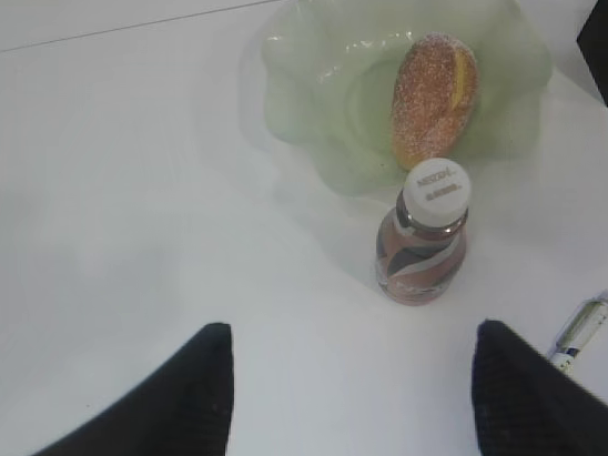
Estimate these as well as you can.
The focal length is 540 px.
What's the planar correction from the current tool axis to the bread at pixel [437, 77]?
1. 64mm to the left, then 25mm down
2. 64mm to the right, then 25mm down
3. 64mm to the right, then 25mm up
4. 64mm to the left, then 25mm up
3
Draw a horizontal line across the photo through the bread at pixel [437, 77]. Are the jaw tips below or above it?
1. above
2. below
2
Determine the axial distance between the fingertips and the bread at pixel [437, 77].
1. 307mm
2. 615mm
1
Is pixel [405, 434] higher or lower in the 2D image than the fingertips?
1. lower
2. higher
1
